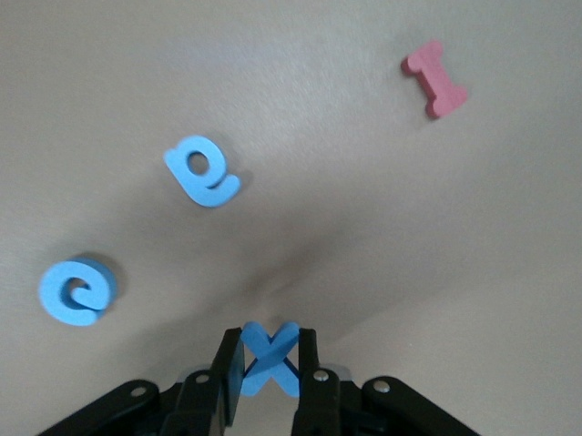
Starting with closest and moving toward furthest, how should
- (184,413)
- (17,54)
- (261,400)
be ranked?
(184,413)
(17,54)
(261,400)

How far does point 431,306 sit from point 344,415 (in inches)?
3.86

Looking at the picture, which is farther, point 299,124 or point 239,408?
point 239,408

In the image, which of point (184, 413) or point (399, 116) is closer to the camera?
point (184, 413)

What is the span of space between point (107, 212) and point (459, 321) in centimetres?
18.6

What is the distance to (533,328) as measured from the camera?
18.9cm

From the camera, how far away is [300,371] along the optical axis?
0.406 ft

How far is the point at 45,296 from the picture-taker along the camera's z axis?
6.47 inches

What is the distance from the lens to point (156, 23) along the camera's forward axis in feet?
0.503

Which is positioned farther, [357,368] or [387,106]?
[357,368]

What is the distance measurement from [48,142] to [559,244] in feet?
0.841

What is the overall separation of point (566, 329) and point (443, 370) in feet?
0.234

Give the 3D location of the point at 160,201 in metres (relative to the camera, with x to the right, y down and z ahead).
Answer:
(-0.061, -0.008, 0.166)

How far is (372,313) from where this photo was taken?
7.15 inches

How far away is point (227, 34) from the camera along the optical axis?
15.6 cm

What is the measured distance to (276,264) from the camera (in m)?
0.174

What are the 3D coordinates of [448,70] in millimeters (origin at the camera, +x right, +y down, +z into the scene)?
(74, -69, 164)

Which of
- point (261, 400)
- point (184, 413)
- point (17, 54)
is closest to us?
point (184, 413)

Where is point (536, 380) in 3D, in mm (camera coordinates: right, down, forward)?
(137, 91, 194)

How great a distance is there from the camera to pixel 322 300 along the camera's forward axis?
0.179 meters

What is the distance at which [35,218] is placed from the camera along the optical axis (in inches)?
6.45

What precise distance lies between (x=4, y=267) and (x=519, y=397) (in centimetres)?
27.8
